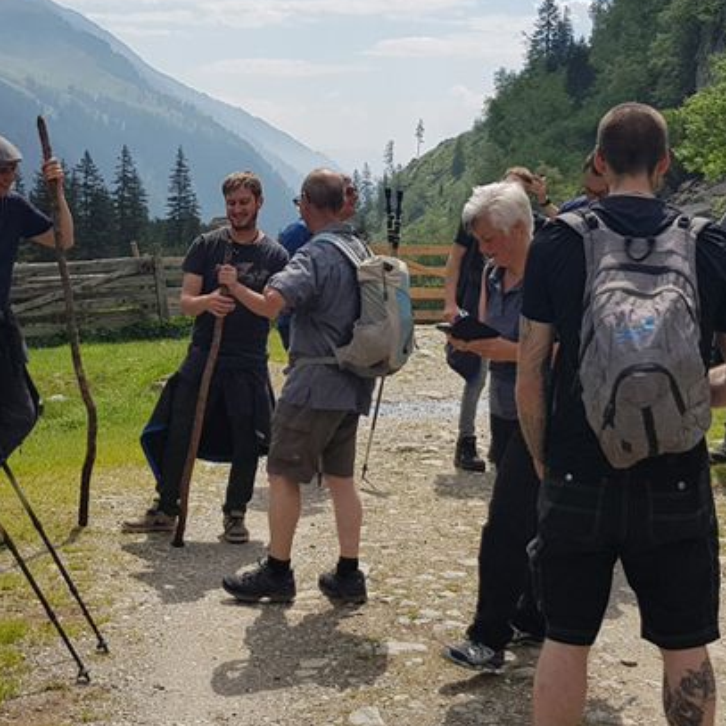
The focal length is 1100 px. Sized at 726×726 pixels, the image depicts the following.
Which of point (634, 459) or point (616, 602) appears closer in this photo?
point (634, 459)

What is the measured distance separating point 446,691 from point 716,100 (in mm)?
64277

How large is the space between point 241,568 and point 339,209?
2.82 meters

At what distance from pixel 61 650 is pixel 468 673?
2313 mm

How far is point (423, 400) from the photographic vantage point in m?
15.8

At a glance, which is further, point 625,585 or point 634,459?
point 625,585

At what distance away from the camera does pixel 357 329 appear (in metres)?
6.59

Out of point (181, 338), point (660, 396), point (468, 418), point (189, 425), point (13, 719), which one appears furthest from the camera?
point (181, 338)

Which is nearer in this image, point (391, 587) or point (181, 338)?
point (391, 587)

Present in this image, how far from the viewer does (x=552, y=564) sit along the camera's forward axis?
408 cm

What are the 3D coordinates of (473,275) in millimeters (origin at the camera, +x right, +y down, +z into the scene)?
(1038, -824, 10393)

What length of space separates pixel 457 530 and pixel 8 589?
361 cm

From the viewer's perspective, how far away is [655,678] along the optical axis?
5923mm

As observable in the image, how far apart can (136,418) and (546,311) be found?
12.4m

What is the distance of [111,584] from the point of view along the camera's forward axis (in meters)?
7.54

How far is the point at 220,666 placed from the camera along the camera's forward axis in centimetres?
615

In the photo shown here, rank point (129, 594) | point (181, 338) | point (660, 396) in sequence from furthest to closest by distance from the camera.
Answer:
point (181, 338)
point (129, 594)
point (660, 396)

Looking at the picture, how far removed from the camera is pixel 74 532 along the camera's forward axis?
8790mm

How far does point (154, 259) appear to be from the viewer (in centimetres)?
2690

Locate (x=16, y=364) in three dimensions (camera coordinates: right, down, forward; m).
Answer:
(-2.66, 0.01, 8.32)

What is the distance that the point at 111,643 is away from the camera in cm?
644

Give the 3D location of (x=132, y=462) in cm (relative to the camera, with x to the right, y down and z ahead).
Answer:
(-250, 108, 1183)

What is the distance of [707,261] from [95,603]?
4731mm
